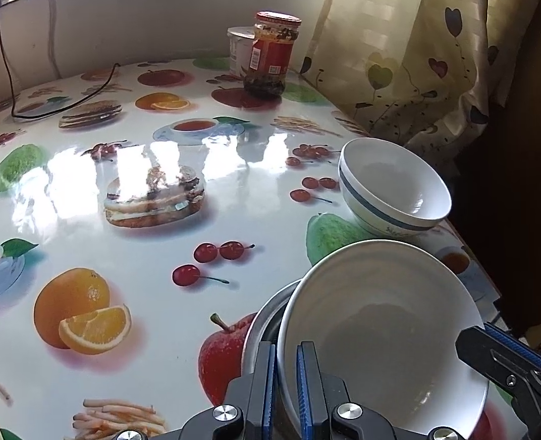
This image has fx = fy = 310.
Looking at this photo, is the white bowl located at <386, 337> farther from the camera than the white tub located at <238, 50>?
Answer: No.
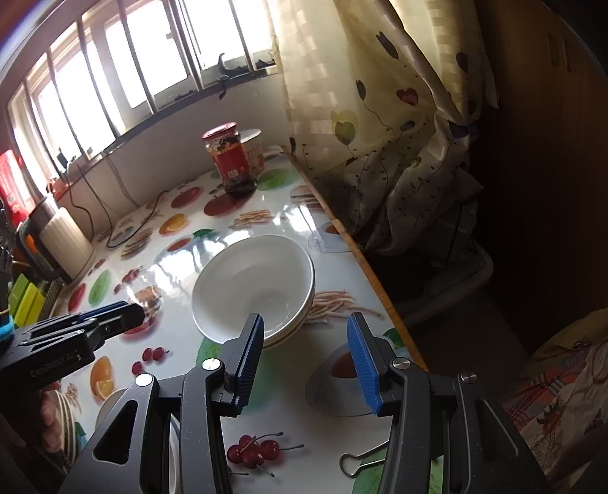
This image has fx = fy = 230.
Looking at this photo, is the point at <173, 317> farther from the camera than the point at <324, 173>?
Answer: No.
